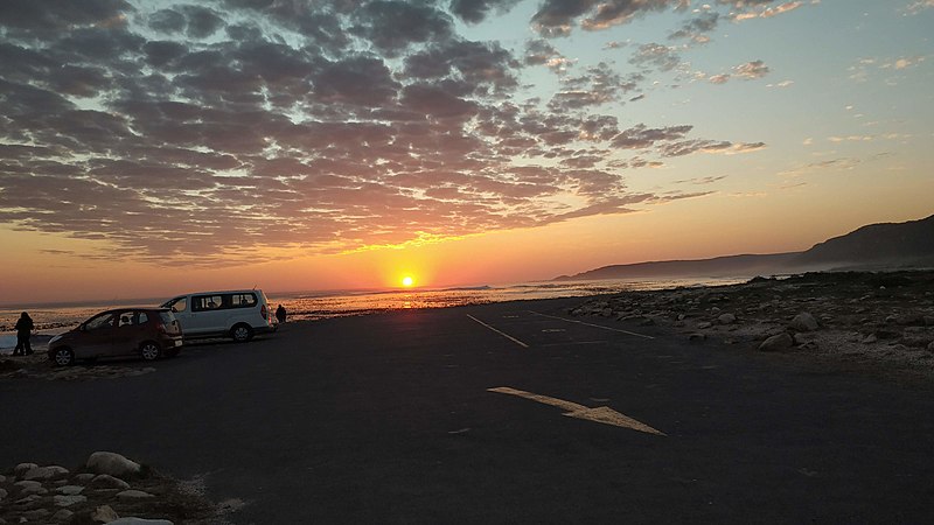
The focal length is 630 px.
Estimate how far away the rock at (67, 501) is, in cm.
560.2
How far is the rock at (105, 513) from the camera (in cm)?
509.4
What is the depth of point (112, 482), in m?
6.13
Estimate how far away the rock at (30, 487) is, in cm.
599.4
